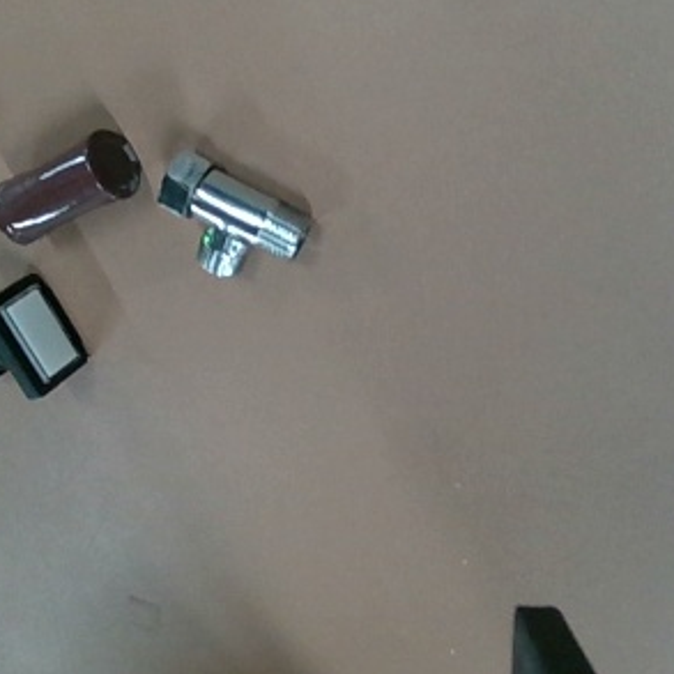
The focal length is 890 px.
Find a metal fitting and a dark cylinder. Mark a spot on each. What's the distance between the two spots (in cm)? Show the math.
Metal fitting: pixel (238, 212), depth ≈ 34.2 cm
Dark cylinder: pixel (63, 189), depth ≈ 35.6 cm
Gap in the image plane ≈ 7.2 cm
Depth gap = 35.6 − 34.2 = 1.4 cm
Straight-line distance = √(gap in the image plane² + depth gap²) = √(7.2² + 1.4²) = 7.3 cm
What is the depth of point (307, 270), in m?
0.36
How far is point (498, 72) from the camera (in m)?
0.30
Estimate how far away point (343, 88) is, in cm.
32.2
